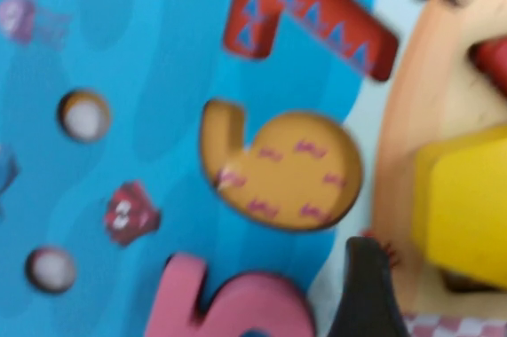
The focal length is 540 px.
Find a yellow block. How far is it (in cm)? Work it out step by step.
Position in the image: (489, 200)
Endpoints: (488, 130), (488, 282)
Apparent size = 282 − 130 = 152 px
Real size ≈ 3.5 cm
Distance = focal length × real size / apparent size = 540 × 3.5 / 152 = 12.4 cm
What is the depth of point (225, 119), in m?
0.135
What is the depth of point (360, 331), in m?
0.075
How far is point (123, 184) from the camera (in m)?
0.134
